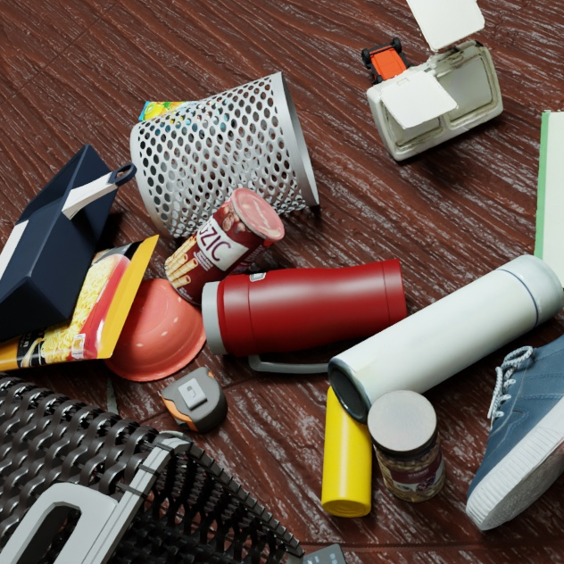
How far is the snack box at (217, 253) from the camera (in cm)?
88.4
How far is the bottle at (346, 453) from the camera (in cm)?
75.5
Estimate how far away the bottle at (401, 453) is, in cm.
69.8
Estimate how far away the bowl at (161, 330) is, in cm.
90.1
